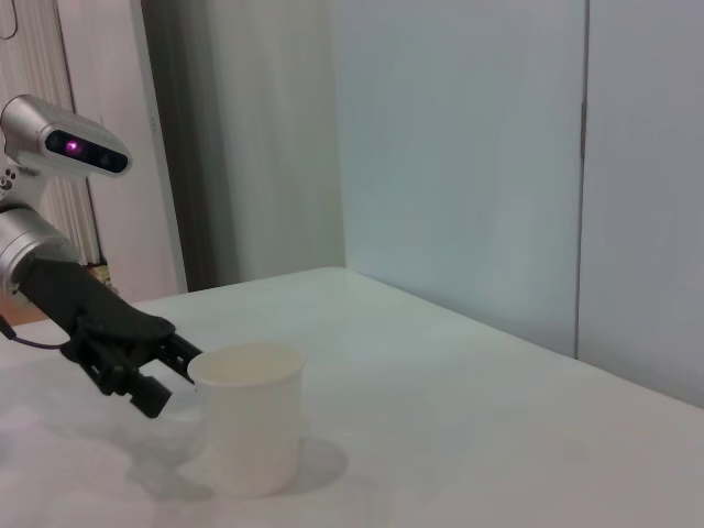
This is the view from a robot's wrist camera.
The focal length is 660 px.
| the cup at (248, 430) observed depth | 41.2 cm |
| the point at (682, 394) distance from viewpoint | 51.7 cm |
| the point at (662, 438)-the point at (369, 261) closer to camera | the point at (662, 438) |
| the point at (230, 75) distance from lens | 147.9 cm |
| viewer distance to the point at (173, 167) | 180.2 cm |
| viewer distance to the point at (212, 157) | 165.1 cm |
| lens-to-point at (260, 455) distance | 42.1 cm |
